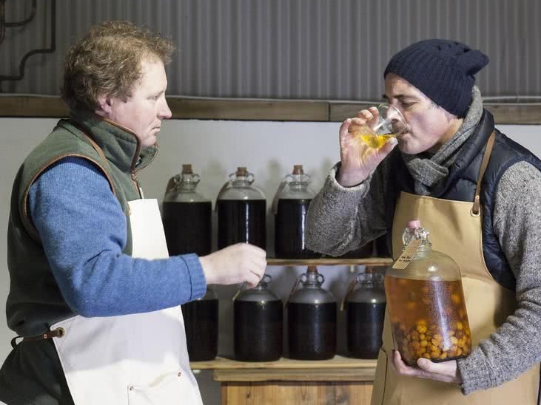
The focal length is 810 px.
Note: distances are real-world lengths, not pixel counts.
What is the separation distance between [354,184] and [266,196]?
4.52 ft

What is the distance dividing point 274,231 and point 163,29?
884mm

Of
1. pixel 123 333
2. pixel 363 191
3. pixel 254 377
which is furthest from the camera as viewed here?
pixel 254 377

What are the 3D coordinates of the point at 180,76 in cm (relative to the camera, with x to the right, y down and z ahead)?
(-35, -48, 309)

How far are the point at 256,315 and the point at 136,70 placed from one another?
1585 mm

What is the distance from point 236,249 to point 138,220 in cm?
26

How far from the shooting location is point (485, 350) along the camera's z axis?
149 cm

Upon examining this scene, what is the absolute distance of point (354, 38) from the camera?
314 centimetres

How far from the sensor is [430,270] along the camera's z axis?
1.53 metres

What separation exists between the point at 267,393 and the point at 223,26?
1.39 meters

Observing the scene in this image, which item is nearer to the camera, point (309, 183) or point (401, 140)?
point (401, 140)

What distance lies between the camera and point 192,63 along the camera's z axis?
3100 mm

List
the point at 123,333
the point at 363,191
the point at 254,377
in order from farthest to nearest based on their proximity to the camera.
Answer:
the point at 254,377
the point at 363,191
the point at 123,333

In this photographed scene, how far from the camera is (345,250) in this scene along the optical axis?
6.14 feet

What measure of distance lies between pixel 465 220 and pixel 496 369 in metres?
0.29

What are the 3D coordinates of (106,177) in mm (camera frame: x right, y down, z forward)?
(-268, -42, 1323)

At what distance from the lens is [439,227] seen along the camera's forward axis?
1628mm

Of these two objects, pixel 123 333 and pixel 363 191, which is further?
pixel 363 191

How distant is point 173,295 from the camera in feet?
4.09

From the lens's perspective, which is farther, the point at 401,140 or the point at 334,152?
the point at 334,152

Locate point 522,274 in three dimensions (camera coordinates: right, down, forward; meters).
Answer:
(0.47, 0.13, 1.49)

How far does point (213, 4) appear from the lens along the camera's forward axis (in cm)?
311

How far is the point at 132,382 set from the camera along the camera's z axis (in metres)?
1.44
